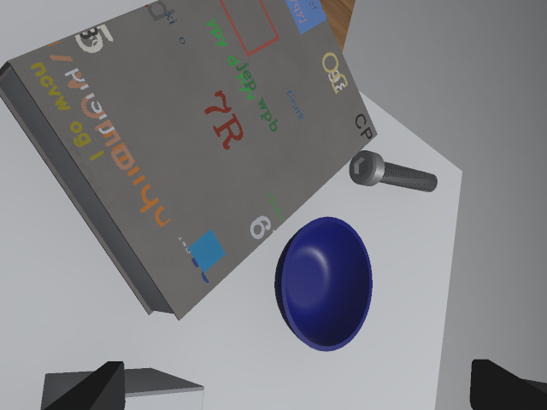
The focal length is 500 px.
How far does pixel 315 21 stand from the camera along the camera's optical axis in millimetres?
308

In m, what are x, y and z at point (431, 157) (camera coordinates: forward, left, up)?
(0.440, -0.138, 0.042)

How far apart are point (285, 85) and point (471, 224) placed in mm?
1787

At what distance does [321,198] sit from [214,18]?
0.462 ft

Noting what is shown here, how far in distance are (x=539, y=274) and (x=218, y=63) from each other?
2.41 meters

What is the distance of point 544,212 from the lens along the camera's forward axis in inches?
93.67

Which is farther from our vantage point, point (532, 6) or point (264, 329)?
point (532, 6)

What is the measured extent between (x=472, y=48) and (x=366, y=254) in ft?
6.44

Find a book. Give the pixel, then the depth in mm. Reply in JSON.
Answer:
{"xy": [190, 131], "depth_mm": 242}

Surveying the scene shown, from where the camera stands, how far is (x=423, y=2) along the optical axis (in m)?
1.80

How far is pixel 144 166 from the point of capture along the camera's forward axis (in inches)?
8.84

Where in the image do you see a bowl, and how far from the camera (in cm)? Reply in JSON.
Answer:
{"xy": [324, 284], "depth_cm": 33.3}

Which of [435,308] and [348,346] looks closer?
[348,346]

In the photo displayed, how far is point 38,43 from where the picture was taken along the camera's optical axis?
228mm

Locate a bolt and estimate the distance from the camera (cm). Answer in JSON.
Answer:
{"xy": [380, 171], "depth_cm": 35.0}

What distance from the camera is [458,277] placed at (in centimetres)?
181.2

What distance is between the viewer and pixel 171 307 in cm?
22.8

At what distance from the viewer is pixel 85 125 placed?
208 millimetres

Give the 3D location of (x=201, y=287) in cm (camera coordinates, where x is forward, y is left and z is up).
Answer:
(23.9, 3.4, -3.9)

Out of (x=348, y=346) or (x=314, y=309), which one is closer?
(x=314, y=309)
